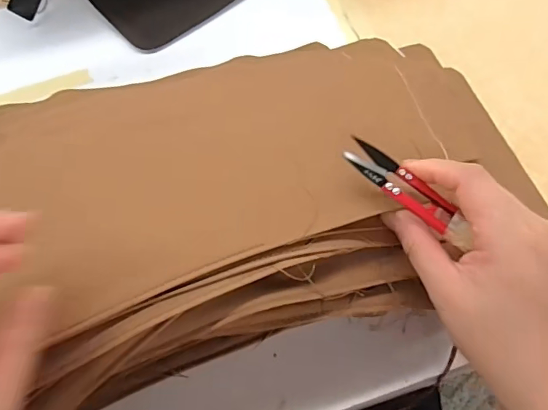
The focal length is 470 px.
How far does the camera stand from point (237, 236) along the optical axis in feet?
0.918

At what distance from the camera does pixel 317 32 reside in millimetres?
465

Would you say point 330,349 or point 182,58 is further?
point 182,58

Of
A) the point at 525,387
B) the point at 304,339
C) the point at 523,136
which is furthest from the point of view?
the point at 523,136

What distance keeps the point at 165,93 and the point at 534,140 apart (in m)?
0.316

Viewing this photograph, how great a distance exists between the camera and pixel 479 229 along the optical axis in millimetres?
251

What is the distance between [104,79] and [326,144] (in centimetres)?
24.6

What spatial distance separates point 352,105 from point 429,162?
0.094m

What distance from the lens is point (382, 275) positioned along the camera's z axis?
29.5 cm

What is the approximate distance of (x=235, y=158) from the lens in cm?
31.8

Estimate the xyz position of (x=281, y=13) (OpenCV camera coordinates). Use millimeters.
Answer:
(7, -192, 474)

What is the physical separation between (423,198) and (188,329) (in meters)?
0.160

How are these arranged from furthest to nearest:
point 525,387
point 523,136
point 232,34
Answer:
point 232,34, point 523,136, point 525,387

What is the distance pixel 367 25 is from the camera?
1.542 ft

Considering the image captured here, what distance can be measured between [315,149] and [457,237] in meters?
0.106

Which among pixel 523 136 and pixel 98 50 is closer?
pixel 523 136

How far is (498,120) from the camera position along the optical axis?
0.422 metres

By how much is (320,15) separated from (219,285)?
1.046 ft

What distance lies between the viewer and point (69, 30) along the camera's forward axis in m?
0.472

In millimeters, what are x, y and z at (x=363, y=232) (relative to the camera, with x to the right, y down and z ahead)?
(56, 17, 296)

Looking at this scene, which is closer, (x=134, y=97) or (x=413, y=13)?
(x=134, y=97)

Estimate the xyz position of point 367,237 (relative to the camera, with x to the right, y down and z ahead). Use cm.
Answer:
(5.8, 2.1, 29.6)

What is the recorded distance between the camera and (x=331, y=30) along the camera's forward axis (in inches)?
18.38
